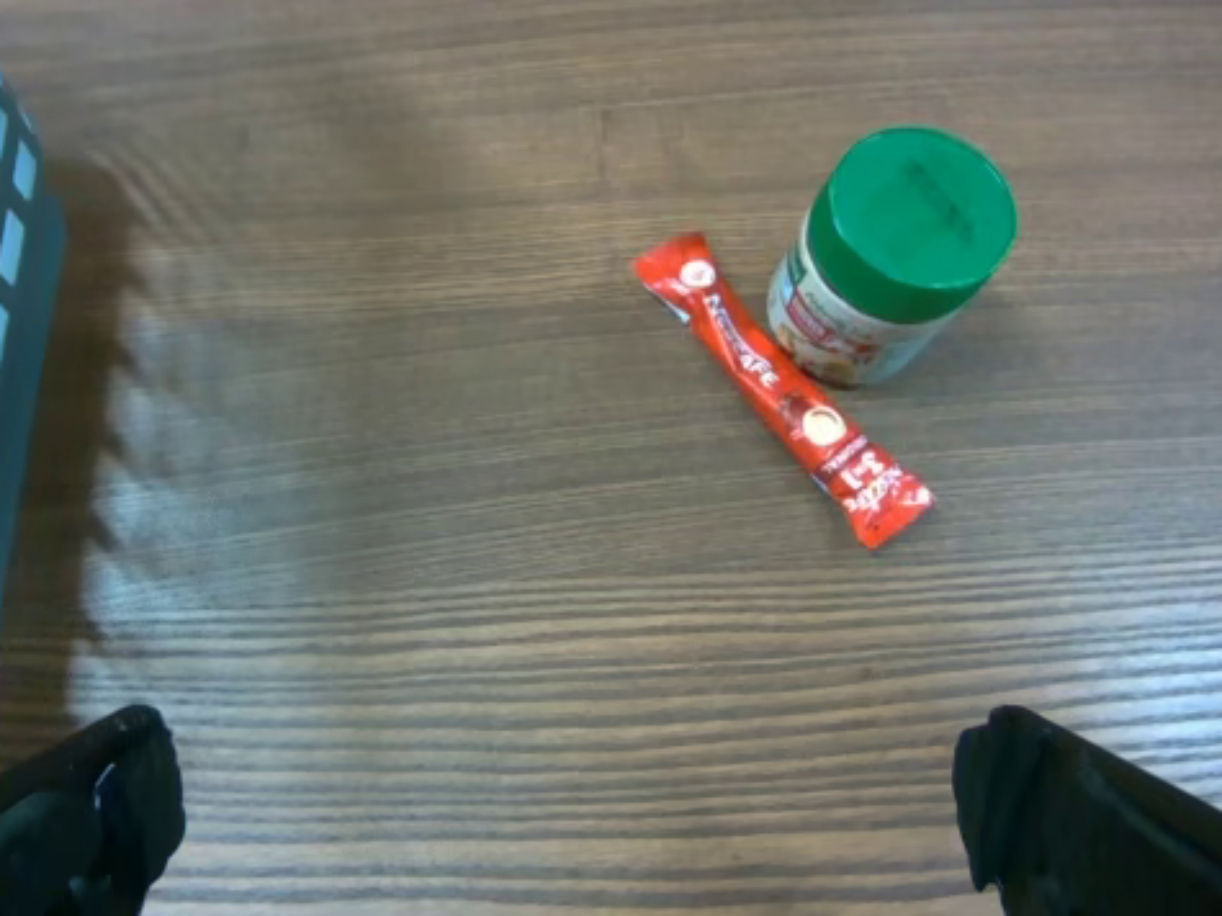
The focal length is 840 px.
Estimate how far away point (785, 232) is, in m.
0.376
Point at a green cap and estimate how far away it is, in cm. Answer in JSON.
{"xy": [914, 219], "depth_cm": 28.2}
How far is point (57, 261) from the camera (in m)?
0.349
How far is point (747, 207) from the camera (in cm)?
38.0
